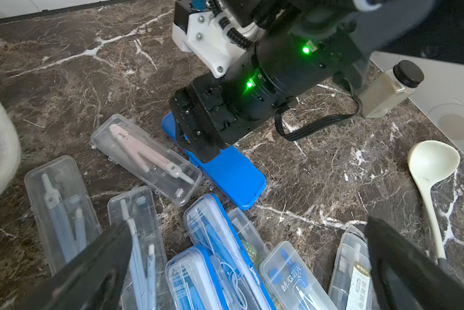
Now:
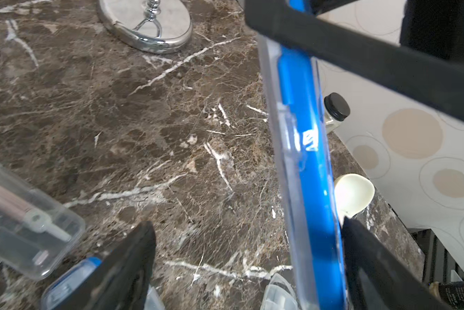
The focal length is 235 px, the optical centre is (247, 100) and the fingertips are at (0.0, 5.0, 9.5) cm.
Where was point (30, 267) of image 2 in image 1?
[174, 197]
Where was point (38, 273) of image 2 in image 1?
[179, 202]
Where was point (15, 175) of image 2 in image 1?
[157, 141]
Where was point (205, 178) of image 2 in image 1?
[282, 146]
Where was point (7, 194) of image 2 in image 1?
[155, 153]
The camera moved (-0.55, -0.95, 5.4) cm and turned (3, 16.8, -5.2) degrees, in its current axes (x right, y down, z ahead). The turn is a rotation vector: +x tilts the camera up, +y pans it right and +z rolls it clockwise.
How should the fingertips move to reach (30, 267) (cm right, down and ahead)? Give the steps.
In image 1: (174, 197)
Lens distortion: small
Corrected for the turn = (174, 197) rotated by (-3, -16.8, 5.2) degrees = (73, 217)
Parallax in y = 217 − 267 = -50 px
Pixels from centre = 217 − 100 = 117 px
Depth = (focal length × move down − pixels from centre × move ahead) / parallax = (235 × (-0.95) − 117 × 5.4) / (-50) = (-223.25 − 631.8) / (-50) = -855.05 / (-50) = 17.1 cm
Right of the camera ≈ -15.9 cm
Down from the camera ≈ 11.4 cm
From the fingertips = (right, down, depth) − fingertips = (-15.9, 11.4, 17.1) − (0.0, 5.0, 9.5) = (-15.9, 6.4, 7.6) cm
Would the fingertips close on that exact spot? no
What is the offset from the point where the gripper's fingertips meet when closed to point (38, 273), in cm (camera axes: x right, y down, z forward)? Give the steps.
In image 1: (179, 202)
Lens distortion: small
Corrected for the turn = (179, 202) rotated by (-3, -16.8, 5.2) degrees = (80, 223)
Parallax in y = 223 − 273 = -50 px
Pixels from centre = 223 − 100 = 123 px
Depth = (focal length × move down − pixels from centre × move ahead) / parallax = (235 × (-0.95) − 123 × 5.4) / (-50) = (-223.25 − 664.2) / (-50) = -887.45 / (-50) = 17.7 cm
Right of the camera ≈ -15.9 cm
Down from the camera ≈ 12.3 cm
From the fingertips = (right, down, depth) − fingertips = (-15.9, 12.3, 17.7) − (0.0, 5.0, 9.5) = (-15.9, 7.3, 8.2) cm
Would the fingertips close on that exact spot? no
